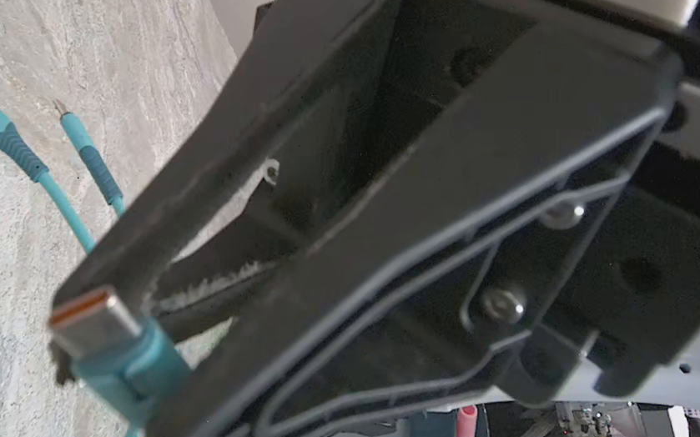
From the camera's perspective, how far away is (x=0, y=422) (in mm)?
260

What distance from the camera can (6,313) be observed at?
27.1 centimetres

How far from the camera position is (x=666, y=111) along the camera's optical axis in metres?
0.093

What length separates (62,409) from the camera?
0.978ft

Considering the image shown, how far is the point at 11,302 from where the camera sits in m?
0.275

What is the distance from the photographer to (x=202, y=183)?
0.266 ft

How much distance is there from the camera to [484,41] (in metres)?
0.098

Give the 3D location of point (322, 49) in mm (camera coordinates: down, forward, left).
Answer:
(-27, 93, 5)

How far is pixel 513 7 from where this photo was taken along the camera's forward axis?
95 millimetres

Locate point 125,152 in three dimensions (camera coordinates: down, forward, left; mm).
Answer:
(-44, 383, 165)

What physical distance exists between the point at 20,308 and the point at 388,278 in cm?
27.2

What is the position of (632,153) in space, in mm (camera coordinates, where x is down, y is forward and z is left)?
(-10, 98, -41)

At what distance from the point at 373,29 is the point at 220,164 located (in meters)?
0.038

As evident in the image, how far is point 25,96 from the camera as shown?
0.302 m
